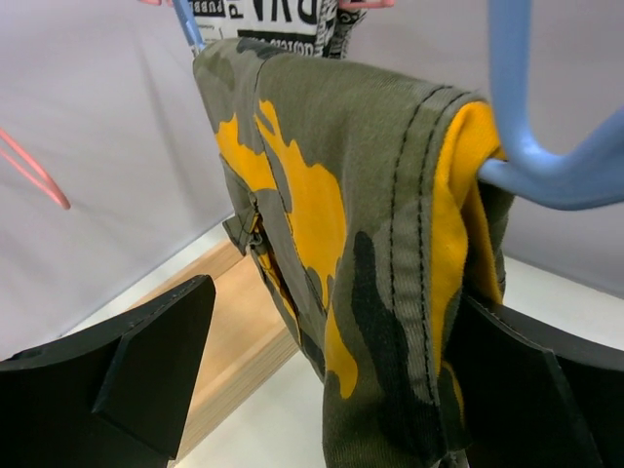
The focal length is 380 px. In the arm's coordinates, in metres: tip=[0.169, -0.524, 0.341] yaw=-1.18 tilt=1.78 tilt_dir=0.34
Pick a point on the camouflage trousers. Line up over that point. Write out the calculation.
Camouflage trousers: at (331, 224)
Going straight down, the gripper lands at: (319, 283)
Error right in the image ≈ 0.012 m
Error up in the image ≈ -0.003 m
Image right, in the arm's axes = (cos(yaw), sin(yaw)) = (cos(-1.18), sin(-1.18)) = (0.381, -0.925)
Image up, in the arm's axes = (-sin(yaw), cos(yaw)) = (0.925, 0.381)
Move = error right × image right + error up × image up = 0.012 × (0.381, -0.925) + (-0.003) × (0.925, 0.381) = (0.002, -0.012) m
Target = tip + move = (0.169, -0.524) + (0.002, -0.012) = (0.171, -0.536) m
Length of the move = √(0.002² + (-0.012)²) = 0.012 m
Lined up before moving (within 0.02 m)? 0.012 < 0.02, so yes
